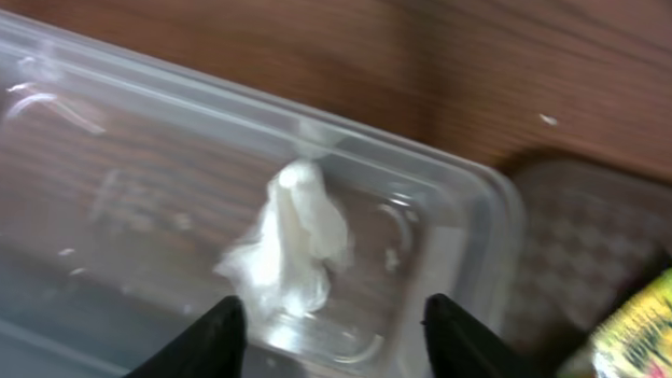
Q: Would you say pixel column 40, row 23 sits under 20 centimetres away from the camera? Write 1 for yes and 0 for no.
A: 0
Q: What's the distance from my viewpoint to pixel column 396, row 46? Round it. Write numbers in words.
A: twenty-four centimetres
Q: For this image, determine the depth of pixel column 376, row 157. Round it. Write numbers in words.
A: twenty-three centimetres
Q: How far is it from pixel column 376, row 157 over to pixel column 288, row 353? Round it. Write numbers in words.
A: thirteen centimetres
